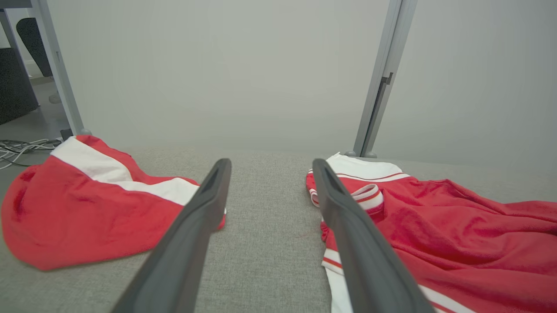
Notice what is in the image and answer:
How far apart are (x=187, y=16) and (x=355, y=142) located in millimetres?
628

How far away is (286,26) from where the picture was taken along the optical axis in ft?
1.858

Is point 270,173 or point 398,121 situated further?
point 398,121

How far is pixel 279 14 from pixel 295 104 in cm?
24.6

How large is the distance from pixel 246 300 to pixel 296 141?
1.882 ft

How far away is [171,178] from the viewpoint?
0.296m

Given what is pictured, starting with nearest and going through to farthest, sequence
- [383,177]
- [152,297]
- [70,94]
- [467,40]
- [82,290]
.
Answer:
[152,297], [82,290], [383,177], [467,40], [70,94]

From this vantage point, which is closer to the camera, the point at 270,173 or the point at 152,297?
the point at 152,297

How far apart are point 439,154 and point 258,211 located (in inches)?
28.71

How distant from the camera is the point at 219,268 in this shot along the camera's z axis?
19.8cm

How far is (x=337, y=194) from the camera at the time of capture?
80mm

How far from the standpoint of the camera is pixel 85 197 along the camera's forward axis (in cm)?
21.9

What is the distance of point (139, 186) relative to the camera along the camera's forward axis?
0.804 feet

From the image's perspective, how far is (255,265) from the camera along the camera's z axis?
20.3cm

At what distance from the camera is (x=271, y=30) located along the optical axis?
572mm

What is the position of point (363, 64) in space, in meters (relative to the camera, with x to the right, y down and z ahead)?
(0.242, -0.248, 0.597)

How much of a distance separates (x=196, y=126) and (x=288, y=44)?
1.296 feet

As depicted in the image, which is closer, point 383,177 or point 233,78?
point 383,177

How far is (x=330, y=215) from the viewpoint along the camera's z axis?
0.081 meters

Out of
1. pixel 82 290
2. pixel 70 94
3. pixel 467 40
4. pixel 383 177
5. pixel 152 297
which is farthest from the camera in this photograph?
pixel 70 94

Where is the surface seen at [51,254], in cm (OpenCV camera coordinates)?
(-21.1, 9.6, 18.3)

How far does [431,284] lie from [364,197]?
0.302 feet

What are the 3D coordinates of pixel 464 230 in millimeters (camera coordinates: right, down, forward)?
(208, 88, 228)
